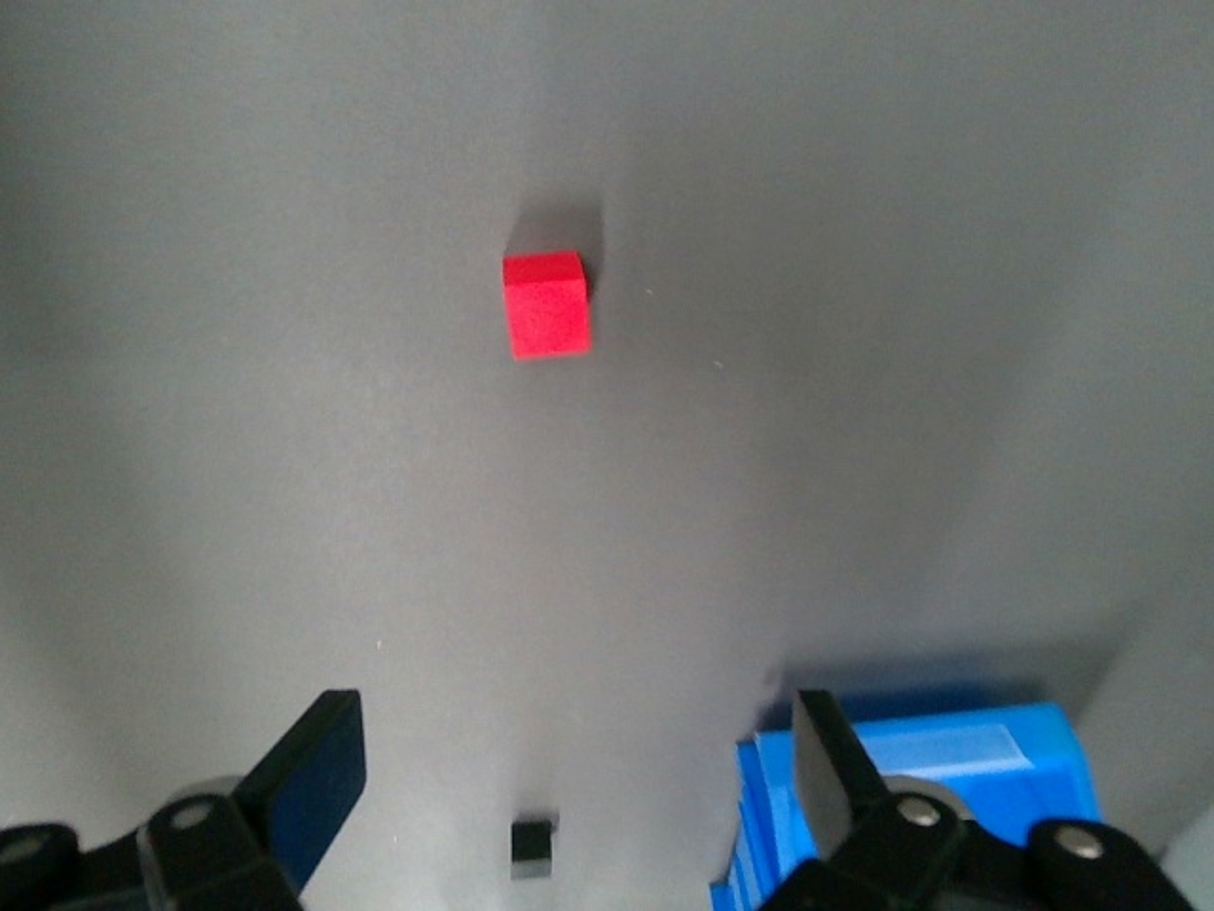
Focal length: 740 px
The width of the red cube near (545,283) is 34 millimetres.
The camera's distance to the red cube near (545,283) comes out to 313 millimetres.
